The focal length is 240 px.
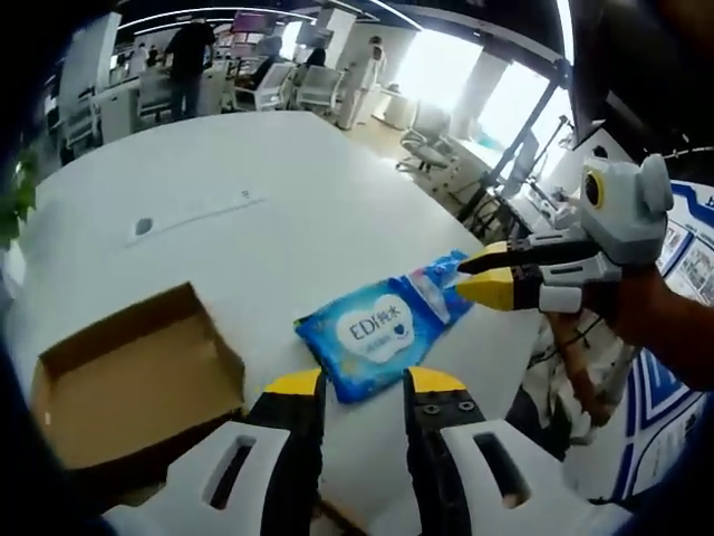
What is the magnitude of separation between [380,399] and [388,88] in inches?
184.49

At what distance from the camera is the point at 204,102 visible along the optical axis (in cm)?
166.6

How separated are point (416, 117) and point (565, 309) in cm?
259.8

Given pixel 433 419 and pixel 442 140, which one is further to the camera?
pixel 442 140

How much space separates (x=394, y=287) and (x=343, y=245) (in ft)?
0.42

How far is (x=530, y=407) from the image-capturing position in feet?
1.68

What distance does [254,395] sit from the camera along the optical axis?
0.675ft

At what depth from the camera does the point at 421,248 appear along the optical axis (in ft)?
1.55

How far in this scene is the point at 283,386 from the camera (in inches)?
3.15

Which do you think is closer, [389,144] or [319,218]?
[319,218]

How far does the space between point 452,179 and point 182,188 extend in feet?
8.47

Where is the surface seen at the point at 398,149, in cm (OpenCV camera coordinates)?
(49.3, -176.6, 324.7)

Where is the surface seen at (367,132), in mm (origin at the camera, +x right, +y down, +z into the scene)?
(21, -2130, 3347)

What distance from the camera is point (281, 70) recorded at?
1.66 m

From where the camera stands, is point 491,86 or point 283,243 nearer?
point 283,243

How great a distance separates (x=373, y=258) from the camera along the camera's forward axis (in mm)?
405

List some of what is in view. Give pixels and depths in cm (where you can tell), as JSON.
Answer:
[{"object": "white table", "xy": [223, 212], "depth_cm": 35.1}, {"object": "blue wipes pack", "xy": [385, 332], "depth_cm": 27.5}, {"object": "cardboard box", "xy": [128, 385]}]

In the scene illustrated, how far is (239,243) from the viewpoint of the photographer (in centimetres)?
32.5
